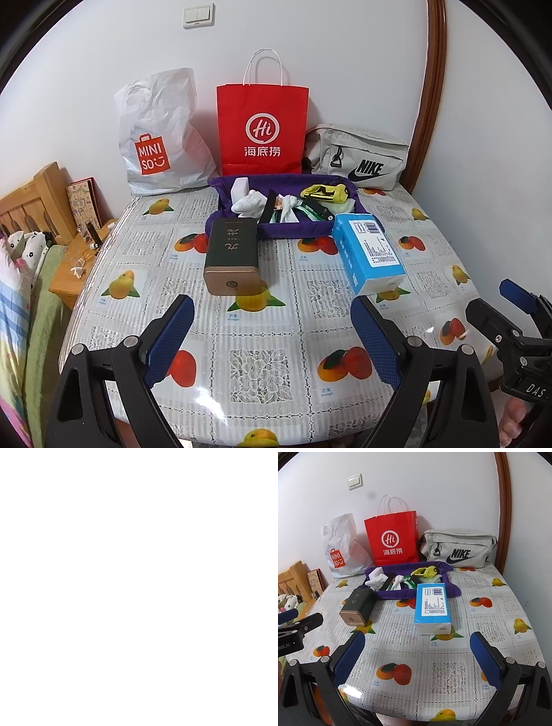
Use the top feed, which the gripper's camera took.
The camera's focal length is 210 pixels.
(1) Actual length of the dark green box located at (x=233, y=255), please. Report lengths in cm.
Solution: 13.2
(2) How much jaw opening does the dark green box located at (x=233, y=255) require in cm?
Solution: 7.7
(3) Which is closer to where the photo was taken from, the fruit-patterned cloth located at (x=262, y=345) or the white Miniso bag located at (x=159, y=138)?
Solution: fruit-patterned cloth
(4) Checking: how far is the blue tissue pack located at (x=368, y=251) from the grey Nike bag located at (x=359, y=159) in cm?
Solution: 34.2
